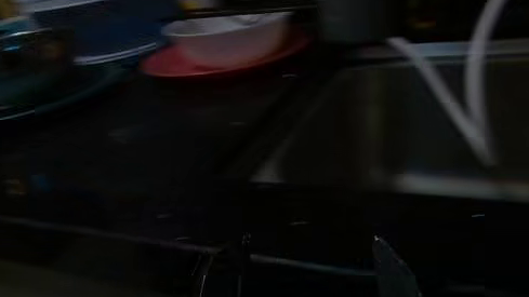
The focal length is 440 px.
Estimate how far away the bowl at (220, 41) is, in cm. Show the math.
Actual size ≈ 12.9 cm
Edges: (177, 45), (283, 37)
Apparent size = √((283 - 177)² + (45 - 37)²) = 106 px
Depth = focal length · actual size / apparent size = 440 · 12.9 / 106 = 53.5 cm
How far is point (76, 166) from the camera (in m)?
0.354
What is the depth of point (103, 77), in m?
0.543
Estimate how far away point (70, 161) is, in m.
0.367
